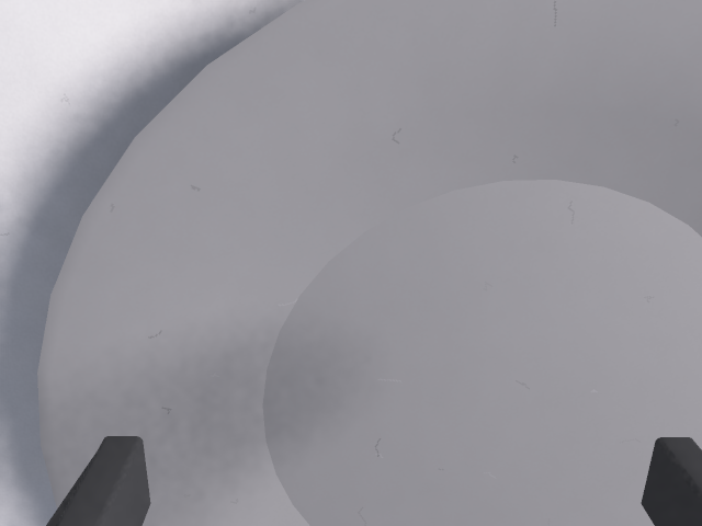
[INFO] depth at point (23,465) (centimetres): 17.7
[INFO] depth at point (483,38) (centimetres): 11.7
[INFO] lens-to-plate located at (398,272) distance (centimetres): 15.0
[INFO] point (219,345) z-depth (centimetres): 15.2
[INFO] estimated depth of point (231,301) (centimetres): 14.7
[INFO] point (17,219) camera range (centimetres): 15.0
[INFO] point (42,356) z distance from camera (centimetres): 13.6
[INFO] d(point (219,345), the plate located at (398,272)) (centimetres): 4.6
